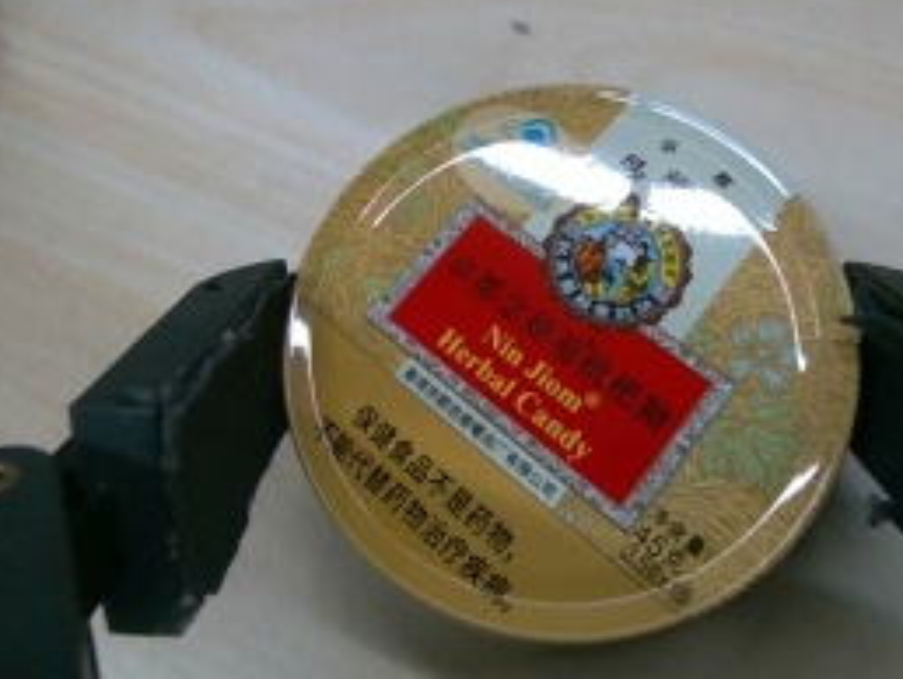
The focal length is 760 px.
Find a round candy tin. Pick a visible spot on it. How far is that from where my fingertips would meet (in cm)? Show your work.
Where the fingertips would meet: at (552, 302), depth ≈ 11.2 cm
Round candy tin: at (572, 358), depth ≈ 7.8 cm
Ahead = object depth - fingertip depth = 7.8 - 11.2 = -3.4 cm
Right of the fingertips ≈ -0.1 cm
Down from the fingertips ≈ 0.4 cm
Straight-line distance = √(ahead² + right² + down²) = √((-3.4)² + (-0.1)² + 0.4²) = 3.4 cm
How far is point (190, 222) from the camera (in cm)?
13.0
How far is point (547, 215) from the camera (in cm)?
8.3
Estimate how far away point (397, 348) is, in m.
0.08
